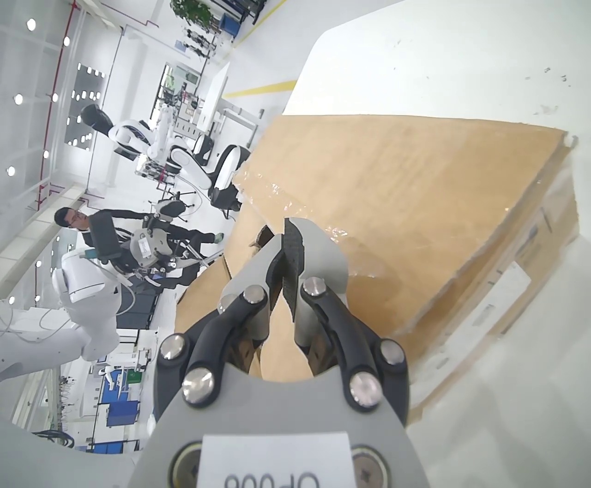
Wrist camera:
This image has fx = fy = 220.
<question>How far from the surface at <221, 124> is the surface at <132, 125>? Use cm.</question>
<answer>Somewhere around 216 cm.</answer>
<question>How far off is the surface at <385, 56> from whoever took this picture? Use cm.</question>
<answer>It's roughly 37 cm from the lens.</answer>
<question>Do you think the surface at <244, 183> or the surface at <89, 392> is closer to the camera?</question>
<answer>Closer: the surface at <244, 183></answer>
<question>What depth does the camera see the surface at <88, 180> at? Use cm.</question>
<answer>Depth: 562 cm.</answer>
<question>Depth reading at the surface at <54, 385>? Use cm.</question>
<answer>Estimated at 416 cm.</answer>
